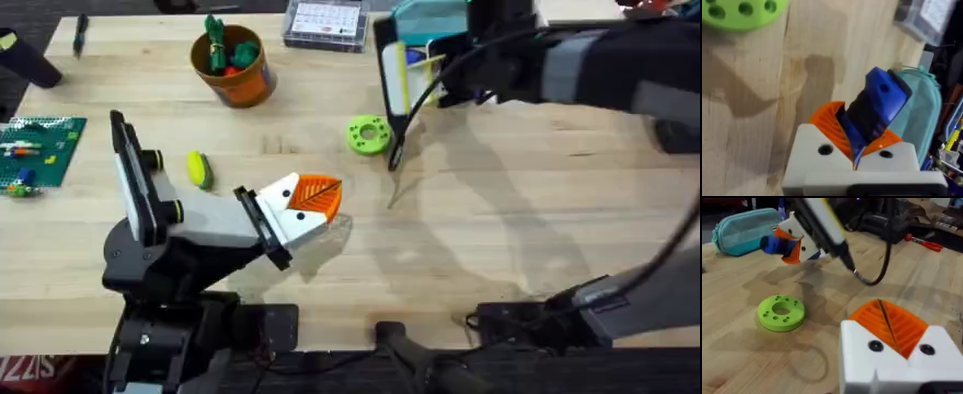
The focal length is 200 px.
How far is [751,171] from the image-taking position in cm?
23.2

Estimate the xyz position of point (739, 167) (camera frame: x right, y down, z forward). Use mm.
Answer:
(-98, 74, 220)

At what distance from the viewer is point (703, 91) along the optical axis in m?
0.172

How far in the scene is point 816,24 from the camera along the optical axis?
22.0cm

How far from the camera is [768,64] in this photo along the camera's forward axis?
200 mm

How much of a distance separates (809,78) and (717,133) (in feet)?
0.349

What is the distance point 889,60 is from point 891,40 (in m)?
0.035

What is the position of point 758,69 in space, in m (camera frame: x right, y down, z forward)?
(-0.070, -0.027, 0.195)

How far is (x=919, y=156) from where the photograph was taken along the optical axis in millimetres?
337

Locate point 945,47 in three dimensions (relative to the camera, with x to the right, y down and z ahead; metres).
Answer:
(1.329, -0.594, 2.235)

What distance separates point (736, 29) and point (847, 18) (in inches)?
5.38

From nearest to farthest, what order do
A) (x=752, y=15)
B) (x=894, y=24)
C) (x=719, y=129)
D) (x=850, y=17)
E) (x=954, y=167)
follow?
1. (x=752, y=15)
2. (x=719, y=129)
3. (x=850, y=17)
4. (x=894, y=24)
5. (x=954, y=167)

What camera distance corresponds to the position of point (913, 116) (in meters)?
0.332

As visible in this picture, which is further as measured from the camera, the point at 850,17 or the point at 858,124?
the point at 850,17

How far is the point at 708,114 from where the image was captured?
0.592 feet

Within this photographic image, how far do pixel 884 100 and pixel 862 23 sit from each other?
148 millimetres

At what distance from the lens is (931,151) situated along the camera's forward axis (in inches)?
46.84

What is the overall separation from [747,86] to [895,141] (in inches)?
5.64

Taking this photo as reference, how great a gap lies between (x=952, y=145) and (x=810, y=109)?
1.710 meters

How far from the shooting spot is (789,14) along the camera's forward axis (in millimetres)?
196

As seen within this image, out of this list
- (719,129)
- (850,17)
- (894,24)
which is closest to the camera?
(719,129)

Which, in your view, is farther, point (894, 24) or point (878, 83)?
point (894, 24)

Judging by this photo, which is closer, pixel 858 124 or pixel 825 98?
pixel 858 124
